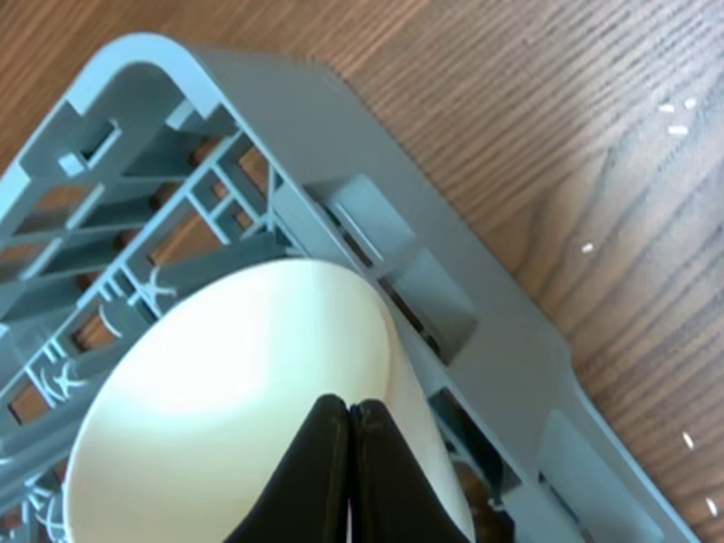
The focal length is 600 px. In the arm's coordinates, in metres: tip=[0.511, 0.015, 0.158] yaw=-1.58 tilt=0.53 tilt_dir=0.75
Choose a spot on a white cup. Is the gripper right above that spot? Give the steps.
White cup: pixel (228, 386)
Where the gripper would land: (472, 290)
Offset right in the picture ≈ -0.052 m
Offset up in the picture ≈ -0.018 m
Picture right, in the arm's axes = (cos(yaw), sin(yaw)) = (cos(-1.58), sin(-1.58)) = (-0.009, -1.000)
Picture up, in the arm's axes = (-sin(yaw), cos(yaw)) = (1.000, -0.009)
Move = offset right × picture right + offset up × picture up = -0.052 × (-0.009, -1.000) + (-0.018) × (1.000, -0.009) = (-0.018, 0.052) m
Goal = tip + move = (0.511, 0.015) + (-0.018, 0.052) = (0.493, 0.067) m
Distance to move = √((-0.018)² + 0.052²) = 0.055 m
Lined up (within 0.02 m)? 0.055 ≥ 0.02, so no
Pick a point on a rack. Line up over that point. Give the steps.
Rack: pixel (487, 330)
Where the gripper would land: (472, 290)
Offset right in the picture ≈ 0.007 m
Offset up in the picture ≈ -0.011 m
Picture right, in the arm's axes = (cos(yaw), sin(yaw)) = (cos(-1.58), sin(-1.58)) = (-0.009, -1.000)
Picture up, in the arm's axes = (-sin(yaw), cos(yaw)) = (1.000, -0.009)
Move = offset right × picture right + offset up × picture up = 0.007 × (-0.009, -1.000) + (-0.011) × (1.000, -0.009) = (-0.011, -0.007) m
Goal = tip + move = (0.511, 0.015) + (-0.011, -0.007) = (0.500, 0.008) m
Distance to move = √((-0.011)² + (-0.007)²) = 0.013 m
Already lined up (within 0.02 m)? 0.013 < 0.02, so yes
